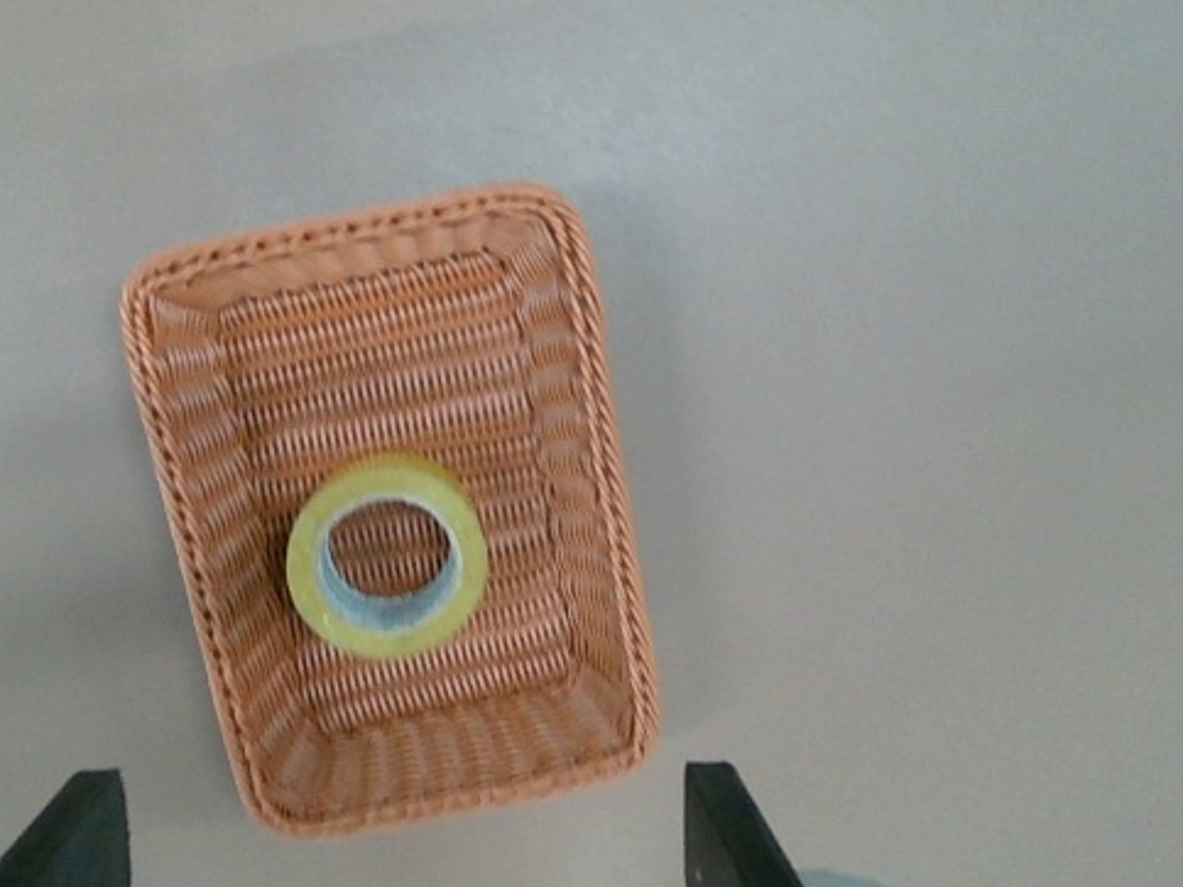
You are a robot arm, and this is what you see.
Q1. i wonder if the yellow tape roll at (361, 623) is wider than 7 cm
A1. Yes

